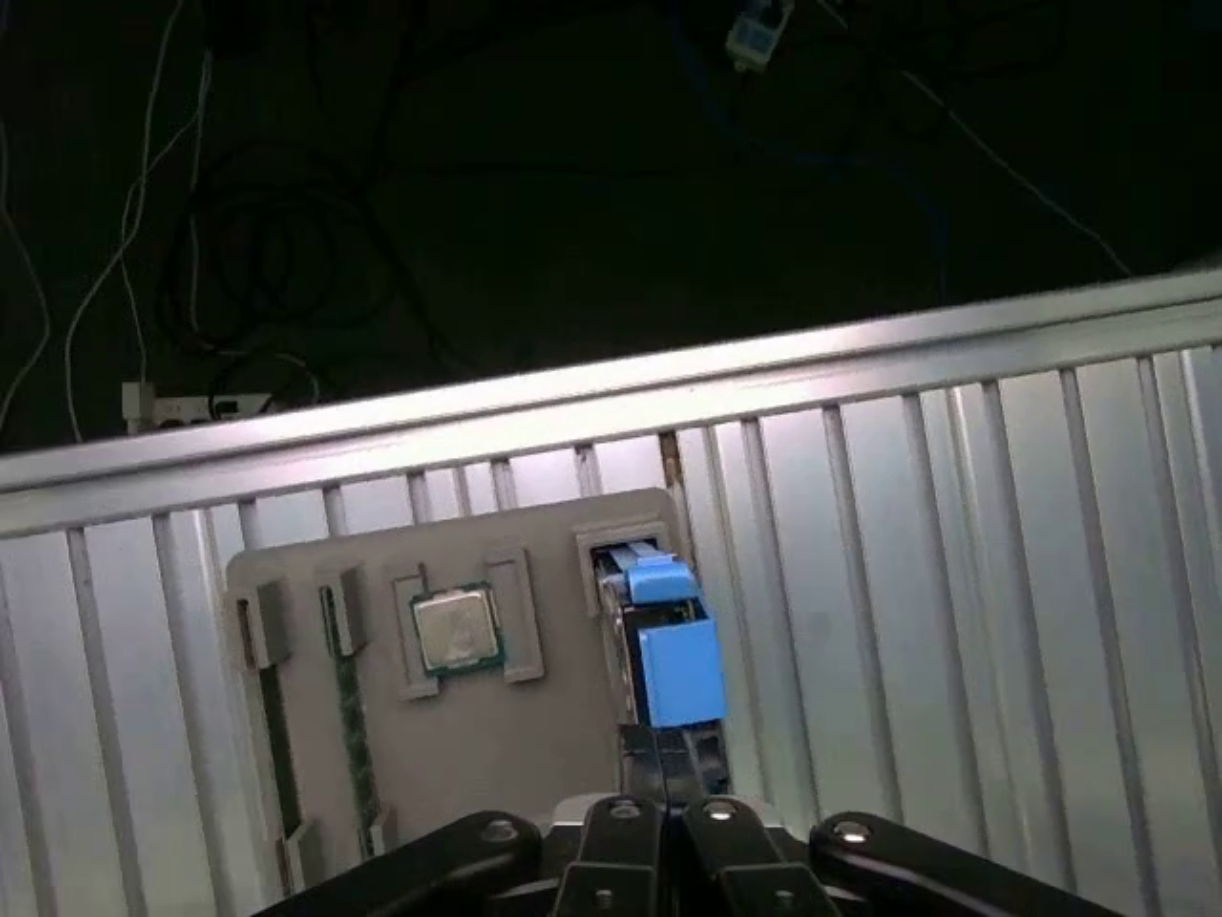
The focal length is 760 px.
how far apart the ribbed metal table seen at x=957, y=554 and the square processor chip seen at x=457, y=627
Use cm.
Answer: roughly 23.9 cm
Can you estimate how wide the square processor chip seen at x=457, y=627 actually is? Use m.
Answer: Around 0.033 m across.
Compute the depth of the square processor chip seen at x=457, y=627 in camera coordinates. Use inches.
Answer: Depth: 13.1 in.
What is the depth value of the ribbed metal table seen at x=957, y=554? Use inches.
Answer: Estimated at 14.3 in.
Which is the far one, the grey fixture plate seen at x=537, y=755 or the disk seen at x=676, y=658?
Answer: The grey fixture plate is further.
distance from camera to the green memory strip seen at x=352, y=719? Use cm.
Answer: About 32.7 cm.
